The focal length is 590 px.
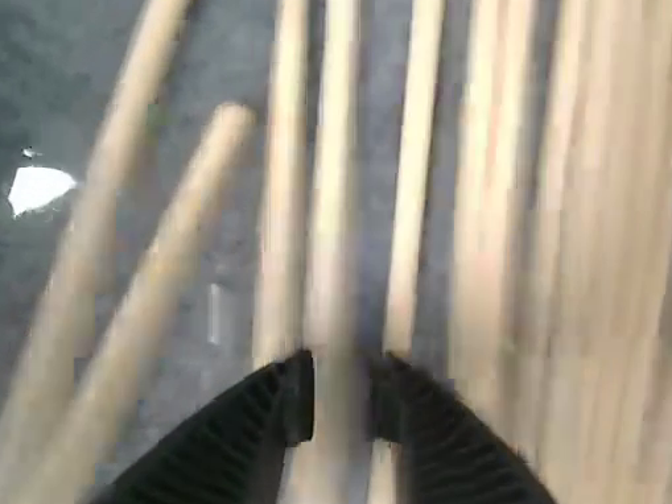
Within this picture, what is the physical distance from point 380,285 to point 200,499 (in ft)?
0.173

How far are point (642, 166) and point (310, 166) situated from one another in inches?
2.50

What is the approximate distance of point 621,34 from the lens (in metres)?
0.108

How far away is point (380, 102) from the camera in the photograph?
11.2cm

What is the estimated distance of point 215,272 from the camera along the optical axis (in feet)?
0.385

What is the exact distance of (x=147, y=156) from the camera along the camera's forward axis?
0.114 m

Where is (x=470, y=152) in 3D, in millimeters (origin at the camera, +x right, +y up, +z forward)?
(26, 19, 113)

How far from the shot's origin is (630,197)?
11.4cm

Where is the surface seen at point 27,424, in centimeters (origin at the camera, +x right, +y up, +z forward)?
(-6.3, -3.5, 12.4)

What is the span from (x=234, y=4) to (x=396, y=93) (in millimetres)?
33

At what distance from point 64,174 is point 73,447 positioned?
5.5 centimetres

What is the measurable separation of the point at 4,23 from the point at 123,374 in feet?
0.223

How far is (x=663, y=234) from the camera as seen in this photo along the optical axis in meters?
0.117

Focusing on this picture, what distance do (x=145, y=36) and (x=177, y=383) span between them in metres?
0.067

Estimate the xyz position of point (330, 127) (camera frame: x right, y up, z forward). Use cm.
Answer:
(-0.1, 2.3, 11.3)

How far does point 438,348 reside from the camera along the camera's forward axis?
0.120 m

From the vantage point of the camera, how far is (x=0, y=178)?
11.4 cm

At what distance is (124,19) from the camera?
109 millimetres
